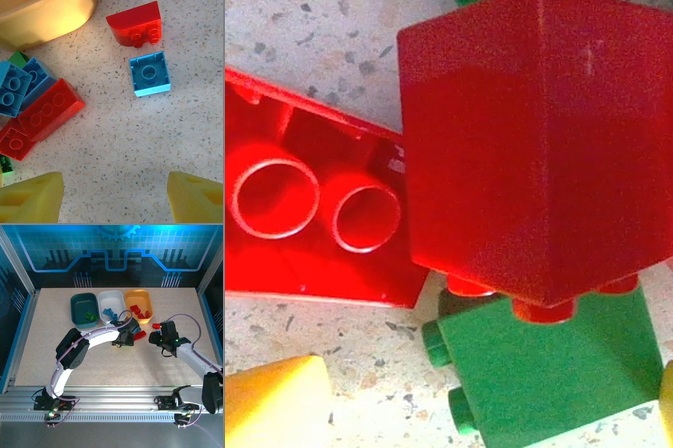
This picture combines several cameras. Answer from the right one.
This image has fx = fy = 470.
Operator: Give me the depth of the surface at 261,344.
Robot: 10.4 cm
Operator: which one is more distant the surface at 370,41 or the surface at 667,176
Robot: the surface at 370,41
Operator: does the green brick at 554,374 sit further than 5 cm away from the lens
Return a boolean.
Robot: true
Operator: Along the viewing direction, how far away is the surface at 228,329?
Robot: 10.4 cm
